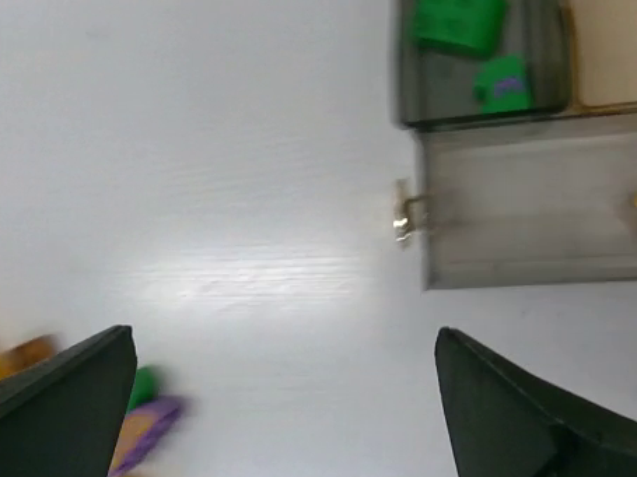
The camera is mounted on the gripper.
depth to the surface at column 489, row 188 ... 329 mm.
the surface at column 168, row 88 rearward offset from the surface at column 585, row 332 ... 70 mm.
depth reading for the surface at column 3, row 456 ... 83 mm.
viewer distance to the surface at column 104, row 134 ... 397 mm.
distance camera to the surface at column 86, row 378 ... 115 mm.
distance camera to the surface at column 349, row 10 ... 353 mm.
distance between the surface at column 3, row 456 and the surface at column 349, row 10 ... 330 mm.
